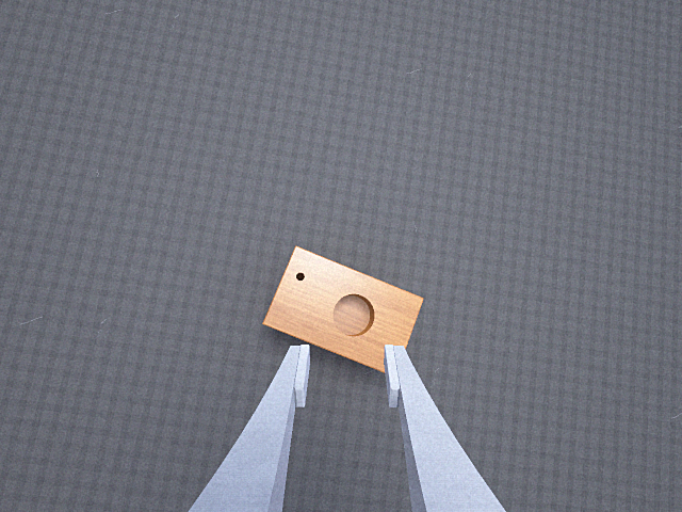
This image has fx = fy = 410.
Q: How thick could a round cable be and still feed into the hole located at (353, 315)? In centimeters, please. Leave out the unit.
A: 2
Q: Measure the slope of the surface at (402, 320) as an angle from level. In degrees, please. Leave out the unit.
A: 0
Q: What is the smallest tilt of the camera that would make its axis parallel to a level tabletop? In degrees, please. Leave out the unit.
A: 80
